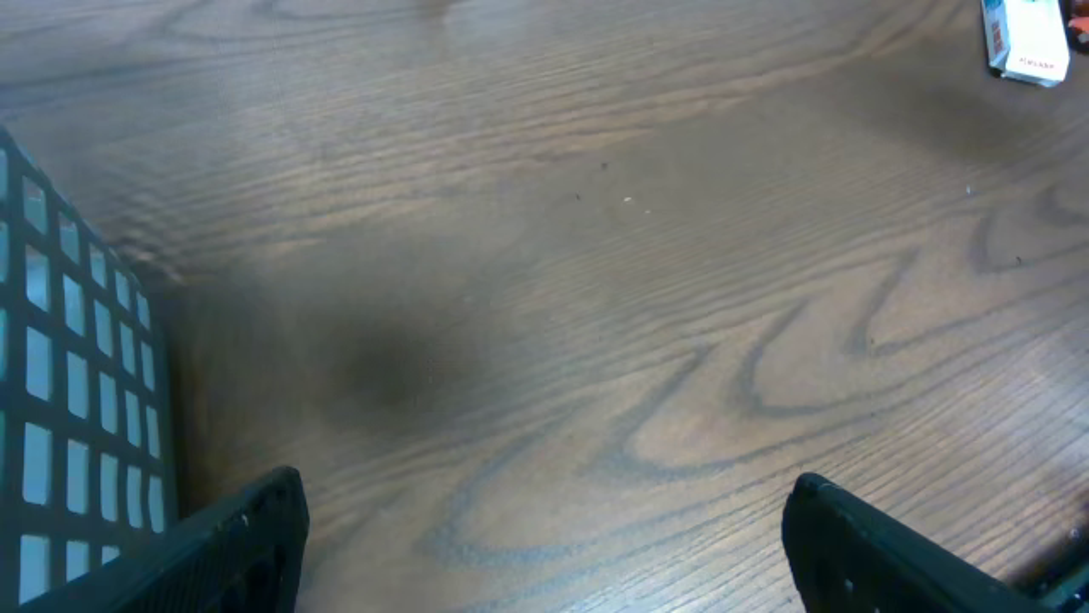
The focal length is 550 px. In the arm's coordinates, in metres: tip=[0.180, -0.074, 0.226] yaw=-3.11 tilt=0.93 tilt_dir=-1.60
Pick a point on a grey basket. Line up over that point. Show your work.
Grey basket: at (89, 486)
Going straight down, the gripper lands at: (508, 560)
Error right in the image ≈ -0.159 m
Error up in the image ≈ 0.017 m
Image right, in the arm's axes = (cos(yaw), sin(yaw)) = (cos(-3.11), sin(-3.11)) = (-1.000, -0.032)
Image up, in the arm's axes = (-sin(yaw), cos(yaw)) = (0.032, -1.000)
Move = error right · image right + error up · image up = -0.159 · (-1.000, -0.032) + 0.017 · (0.032, -1.000) = (0.160, -0.012) m
Target = tip + move = (0.180, -0.074) + (0.160, -0.012) = (0.340, -0.086) m
Distance to move = √(0.160² + (-0.012)²) = 0.160 m
Already lined up (within 0.02 m)? 0.160 ≥ 0.02, so no
